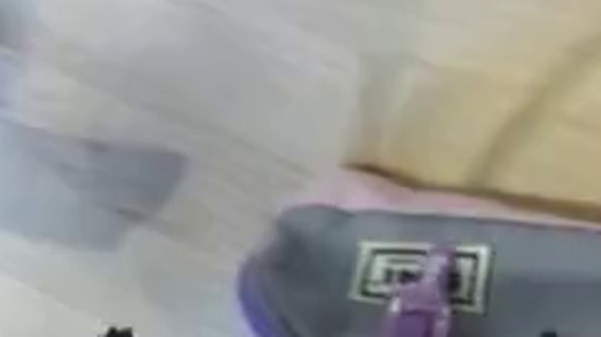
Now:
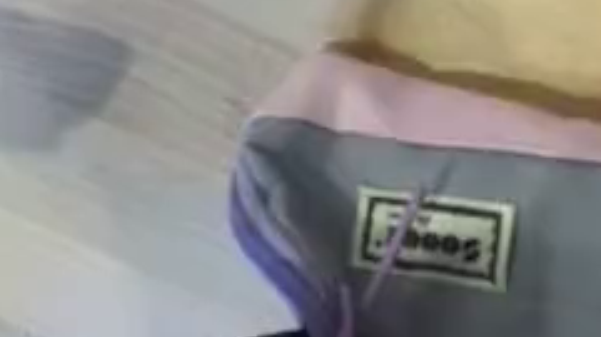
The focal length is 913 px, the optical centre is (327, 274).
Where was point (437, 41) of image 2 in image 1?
[429, 162]
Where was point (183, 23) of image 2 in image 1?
[227, 154]
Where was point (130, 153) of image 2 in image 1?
[177, 258]
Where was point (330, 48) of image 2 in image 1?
[343, 166]
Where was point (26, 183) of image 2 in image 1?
[88, 283]
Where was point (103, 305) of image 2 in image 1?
out of view
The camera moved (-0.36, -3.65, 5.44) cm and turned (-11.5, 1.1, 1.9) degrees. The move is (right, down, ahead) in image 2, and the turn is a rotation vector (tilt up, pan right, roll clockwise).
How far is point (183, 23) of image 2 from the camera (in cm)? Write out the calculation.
Same point in image 1: (227, 154)
Lens distortion: small
With the camera's turn undone = (227, 154) rotated by (11.5, -1.1, -1.9) degrees = (197, -37)
Disparity in y = -37 − 23 = -60 px
Pixels from centre = -37 − 274 = -311 px
Depth = (focal length × move down − pixels from centre × move ahead) ÷ disparity = (913 × (-3.65) − (-311) × 5.44) ÷ (-60) = (-3332.45 − (-1691.84)) ÷ (-60) = -1640.61 ÷ (-60) = 27.3 cm
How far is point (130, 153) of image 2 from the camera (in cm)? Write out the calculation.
Same point in image 1: (177, 258)
Lens distortion: small
With the camera's turn undone = (177, 258) rotated by (11.5, -1.1, -1.9) degrees = (152, 77)
Disparity in y = 77 − 153 = -76 px
Pixels from centre = 77 − 274 = -197 px
Depth = (focal length × move down − pixels from centre × move ahead) ÷ disparity = (913 × (-3.65) − (-197) × 5.44) ÷ (-76) = (-3332.45 − (-1071.68)) ÷ (-76) = -2260.77 ÷ (-76) = 29.7 cm
